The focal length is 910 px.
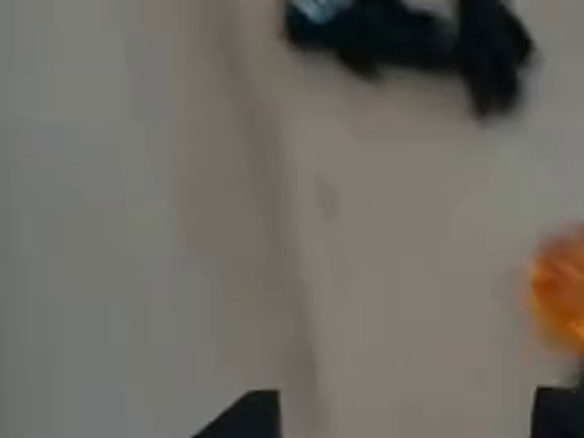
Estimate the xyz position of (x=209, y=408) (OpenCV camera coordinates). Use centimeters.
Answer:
(-1.5, 3.5, 16.9)

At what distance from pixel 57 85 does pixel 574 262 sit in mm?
114

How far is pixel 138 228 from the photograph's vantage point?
18.4cm

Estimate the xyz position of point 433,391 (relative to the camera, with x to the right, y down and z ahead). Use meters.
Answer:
(0.027, 0.033, 0.169)

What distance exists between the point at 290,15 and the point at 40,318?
81mm

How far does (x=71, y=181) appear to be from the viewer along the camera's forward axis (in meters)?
0.189

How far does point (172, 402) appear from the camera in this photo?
16.9 cm

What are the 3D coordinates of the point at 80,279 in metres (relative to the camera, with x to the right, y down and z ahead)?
(-0.041, 0.012, 0.180)

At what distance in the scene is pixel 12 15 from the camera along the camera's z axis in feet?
0.681

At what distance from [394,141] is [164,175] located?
0.049 metres

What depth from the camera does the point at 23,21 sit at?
0.678ft

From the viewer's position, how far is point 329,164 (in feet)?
0.626

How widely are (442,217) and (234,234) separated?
0.042 meters

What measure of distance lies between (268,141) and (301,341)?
0.146 ft

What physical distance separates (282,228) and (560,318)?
0.057 metres

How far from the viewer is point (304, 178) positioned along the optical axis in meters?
0.189

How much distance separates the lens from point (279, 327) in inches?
6.90

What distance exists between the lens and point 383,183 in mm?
189
